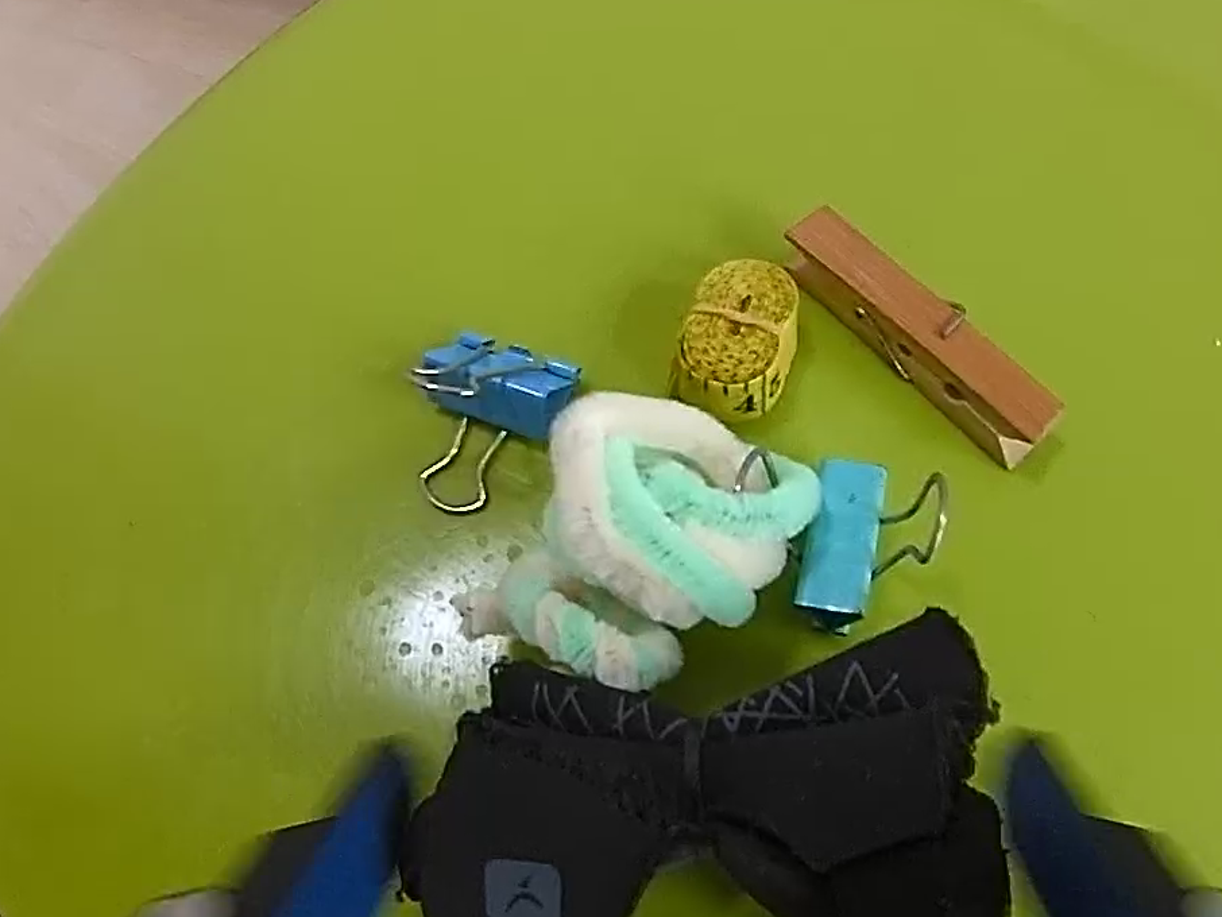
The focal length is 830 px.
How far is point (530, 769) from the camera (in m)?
0.097
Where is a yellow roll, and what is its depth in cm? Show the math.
Position in the image: (737, 347)
Endpoints: (683, 322), (793, 355)
Apparent size = √((793 - 683)² + (355 - 322)²) = 115 px
Physical size ≈ 2.0 cm
Depth = focal length · physical size / apparent size = 830 · 2.0 / 115 = 14.4 cm
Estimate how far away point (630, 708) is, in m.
0.106
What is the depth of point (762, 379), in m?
0.137
